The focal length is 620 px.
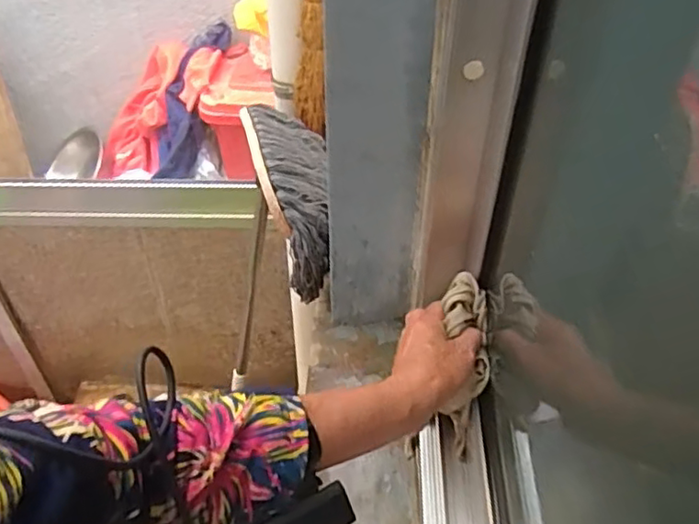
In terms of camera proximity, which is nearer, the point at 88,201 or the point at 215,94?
the point at 88,201

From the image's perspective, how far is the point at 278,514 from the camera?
1.316ft

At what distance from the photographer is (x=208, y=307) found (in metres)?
1.378

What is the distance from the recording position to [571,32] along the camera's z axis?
53.8cm

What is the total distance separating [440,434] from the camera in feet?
1.979

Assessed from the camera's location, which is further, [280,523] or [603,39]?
[603,39]

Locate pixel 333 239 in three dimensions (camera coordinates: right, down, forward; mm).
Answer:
(-20, -24, 673)

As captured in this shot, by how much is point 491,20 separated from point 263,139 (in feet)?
1.076

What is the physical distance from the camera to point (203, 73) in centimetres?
175.6

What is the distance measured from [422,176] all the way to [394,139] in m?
0.052

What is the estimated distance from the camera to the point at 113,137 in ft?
6.729

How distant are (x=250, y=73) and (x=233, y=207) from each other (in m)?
0.730

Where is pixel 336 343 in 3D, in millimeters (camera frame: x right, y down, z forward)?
(-19, 99, 746)

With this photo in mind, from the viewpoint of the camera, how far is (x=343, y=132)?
1.866 ft

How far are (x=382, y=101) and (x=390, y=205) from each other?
11.8 centimetres

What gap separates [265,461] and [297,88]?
0.562m

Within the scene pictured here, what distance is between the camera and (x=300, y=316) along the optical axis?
2.563ft

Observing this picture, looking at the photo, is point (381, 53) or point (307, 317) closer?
point (381, 53)

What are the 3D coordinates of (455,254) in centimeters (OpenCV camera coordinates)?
(10.5, -0.7, 65.3)

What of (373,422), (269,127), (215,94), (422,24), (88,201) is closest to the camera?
(373,422)

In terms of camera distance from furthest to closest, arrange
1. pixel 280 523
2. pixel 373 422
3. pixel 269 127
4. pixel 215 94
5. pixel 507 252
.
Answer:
pixel 215 94, pixel 269 127, pixel 507 252, pixel 373 422, pixel 280 523

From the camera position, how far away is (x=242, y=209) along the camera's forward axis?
3.773ft

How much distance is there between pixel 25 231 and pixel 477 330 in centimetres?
101.6
